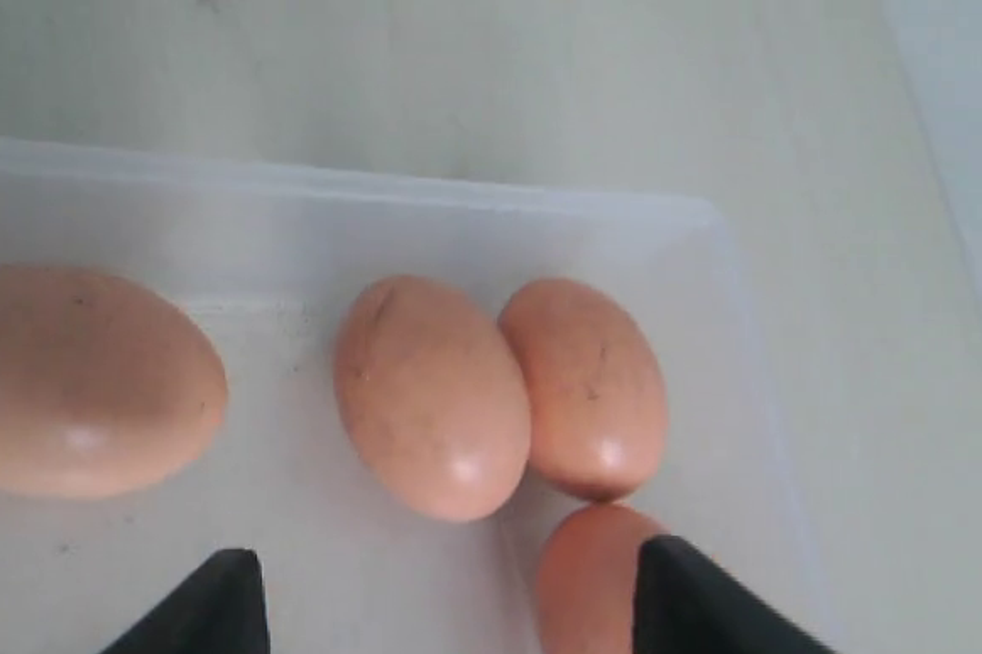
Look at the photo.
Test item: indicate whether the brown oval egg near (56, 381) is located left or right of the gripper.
Left.
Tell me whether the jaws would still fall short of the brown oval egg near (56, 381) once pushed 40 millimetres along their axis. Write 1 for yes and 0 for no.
0
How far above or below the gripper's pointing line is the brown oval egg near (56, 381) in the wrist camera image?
Up: 24 millimetres.
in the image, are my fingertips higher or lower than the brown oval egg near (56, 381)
Lower.
